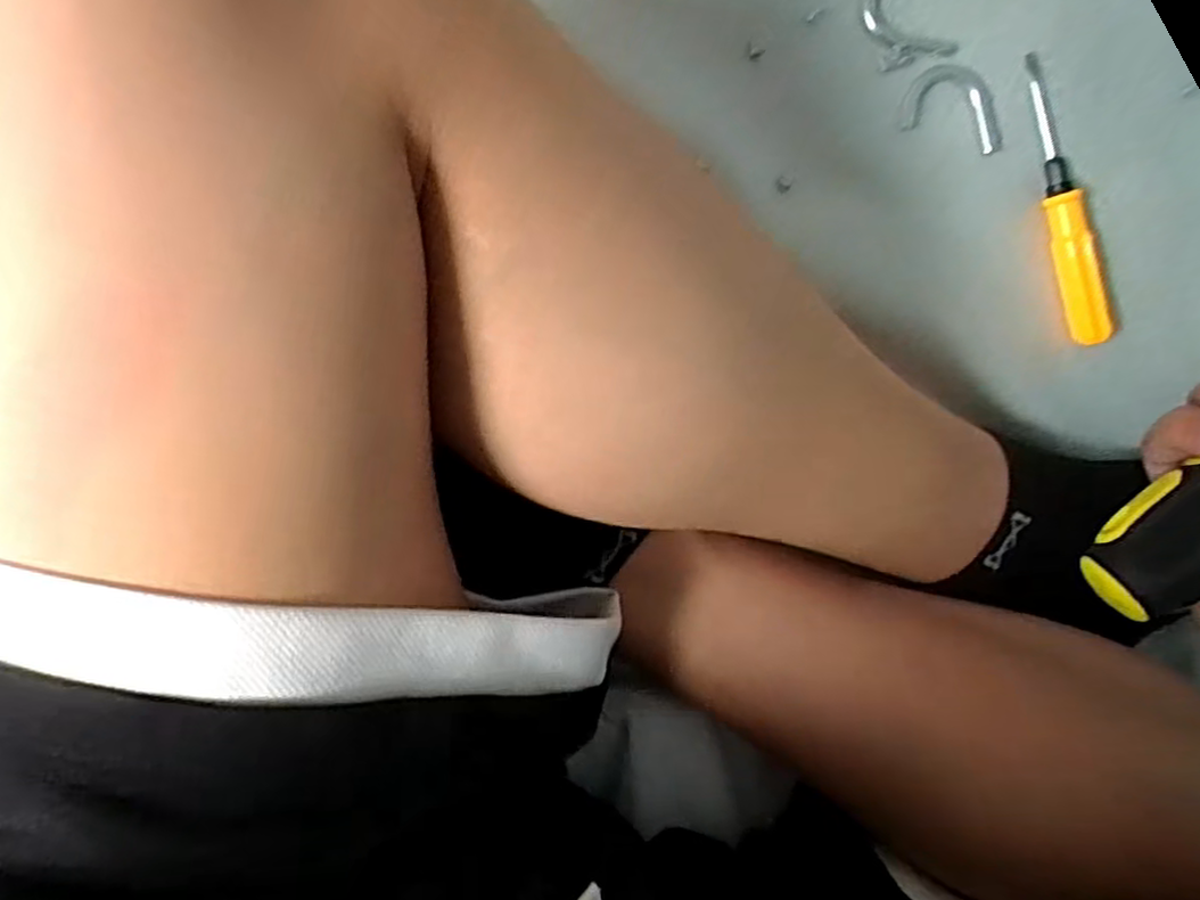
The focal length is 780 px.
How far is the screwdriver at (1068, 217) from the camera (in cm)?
34.8
